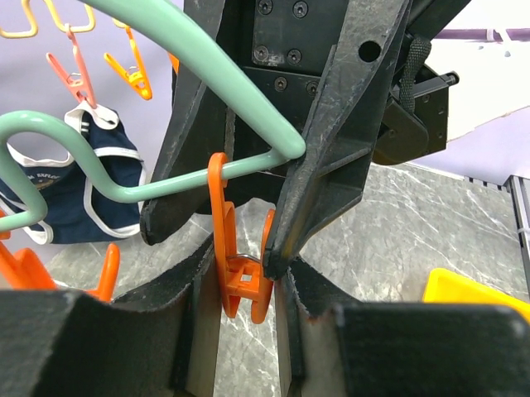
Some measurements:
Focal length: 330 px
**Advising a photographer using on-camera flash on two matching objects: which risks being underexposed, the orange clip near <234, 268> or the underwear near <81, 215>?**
the underwear

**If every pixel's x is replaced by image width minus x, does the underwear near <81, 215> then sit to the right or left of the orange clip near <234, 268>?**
right

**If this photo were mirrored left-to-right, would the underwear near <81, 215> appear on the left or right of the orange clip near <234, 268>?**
right

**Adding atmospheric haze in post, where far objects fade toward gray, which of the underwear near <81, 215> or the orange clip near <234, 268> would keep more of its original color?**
the orange clip

